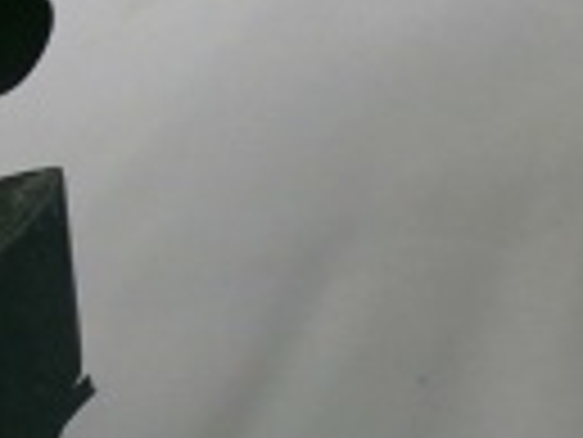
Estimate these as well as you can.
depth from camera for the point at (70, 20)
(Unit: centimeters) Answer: 39.3 cm or so.
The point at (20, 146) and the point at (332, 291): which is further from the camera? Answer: The point at (20, 146) is the farther one.
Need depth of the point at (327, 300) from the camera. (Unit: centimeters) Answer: The camera is 26.1 cm from the point at (327, 300).
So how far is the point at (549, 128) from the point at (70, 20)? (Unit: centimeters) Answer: roughly 19.9 cm
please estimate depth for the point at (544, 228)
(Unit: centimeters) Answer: It's 26.8 cm away.
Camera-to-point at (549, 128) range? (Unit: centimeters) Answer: Estimated at 30.0 cm.
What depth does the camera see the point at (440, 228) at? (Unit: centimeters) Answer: About 27.5 cm from the camera.
